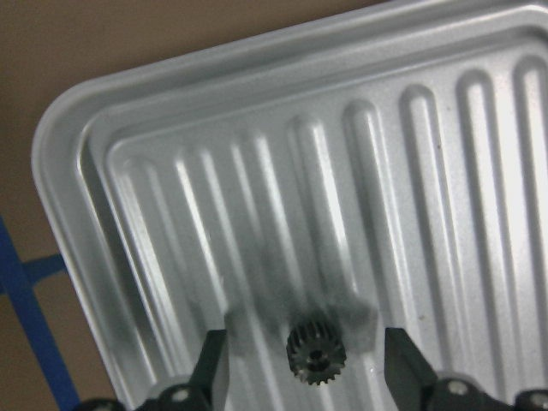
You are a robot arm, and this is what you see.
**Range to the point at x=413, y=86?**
It's about 13.7 cm away.

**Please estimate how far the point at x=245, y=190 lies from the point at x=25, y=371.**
About 11.6 cm, straight-line.

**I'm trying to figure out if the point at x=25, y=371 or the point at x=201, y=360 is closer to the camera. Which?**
The nearer one is the point at x=201, y=360.

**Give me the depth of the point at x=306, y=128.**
14.0 cm or so.

